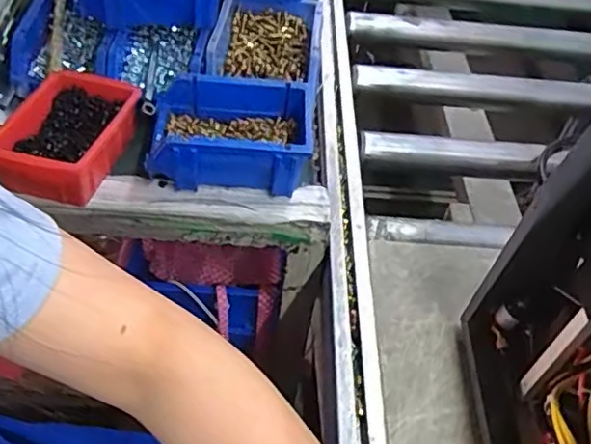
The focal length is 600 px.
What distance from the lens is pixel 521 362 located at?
0.516 meters

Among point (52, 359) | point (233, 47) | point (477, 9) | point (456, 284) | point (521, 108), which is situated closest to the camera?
point (52, 359)

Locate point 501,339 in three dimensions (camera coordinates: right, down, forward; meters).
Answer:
(0.180, 0.102, 0.524)

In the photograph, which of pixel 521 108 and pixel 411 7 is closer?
pixel 521 108

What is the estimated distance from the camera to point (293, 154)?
1.857 ft

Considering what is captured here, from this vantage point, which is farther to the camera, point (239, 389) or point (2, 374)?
point (2, 374)

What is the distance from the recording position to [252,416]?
13.99 inches

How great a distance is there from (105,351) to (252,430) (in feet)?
0.318

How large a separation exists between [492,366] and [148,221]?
0.346 m

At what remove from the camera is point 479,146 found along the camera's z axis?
2.531 feet

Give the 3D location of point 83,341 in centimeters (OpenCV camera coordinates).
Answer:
(-12.1, 6.8, 34.3)

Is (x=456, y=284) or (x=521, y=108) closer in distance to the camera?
(x=456, y=284)

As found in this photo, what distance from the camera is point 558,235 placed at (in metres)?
0.470

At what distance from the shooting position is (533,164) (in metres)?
0.773

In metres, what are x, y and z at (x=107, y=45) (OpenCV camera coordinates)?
(-0.202, -0.189, 0.647)

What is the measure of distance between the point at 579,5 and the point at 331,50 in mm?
546

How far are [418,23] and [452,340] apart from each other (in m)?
0.595

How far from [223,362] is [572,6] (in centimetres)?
104.1

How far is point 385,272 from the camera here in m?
0.592

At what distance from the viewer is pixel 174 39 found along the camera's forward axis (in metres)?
0.709

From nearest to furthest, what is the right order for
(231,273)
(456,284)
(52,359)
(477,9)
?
(52,359) < (456,284) < (231,273) < (477,9)

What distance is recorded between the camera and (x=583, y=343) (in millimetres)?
428

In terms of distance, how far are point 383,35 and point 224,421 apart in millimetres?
767
